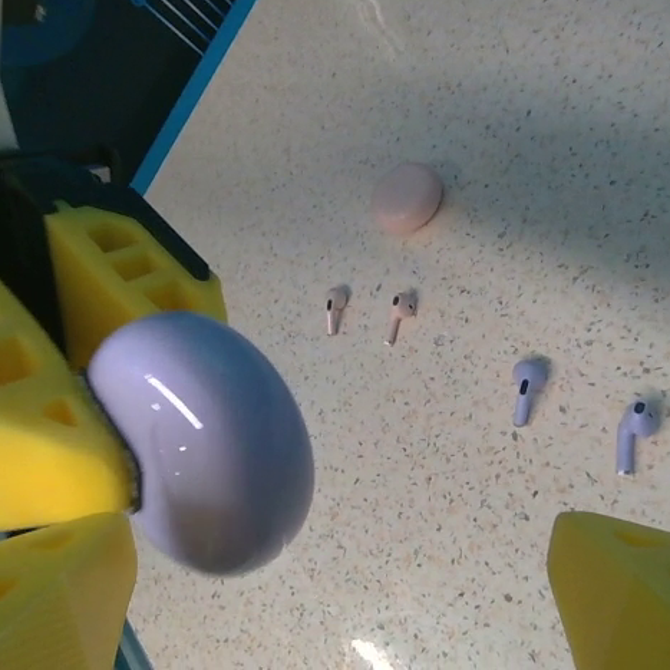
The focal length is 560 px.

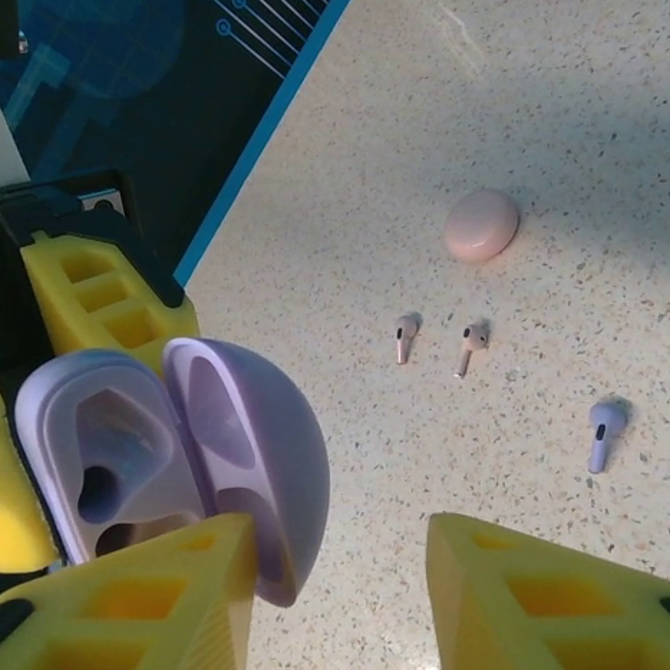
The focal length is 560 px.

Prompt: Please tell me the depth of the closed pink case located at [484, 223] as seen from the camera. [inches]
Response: 13.7 inches

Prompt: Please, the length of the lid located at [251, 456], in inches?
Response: 1.6 inches

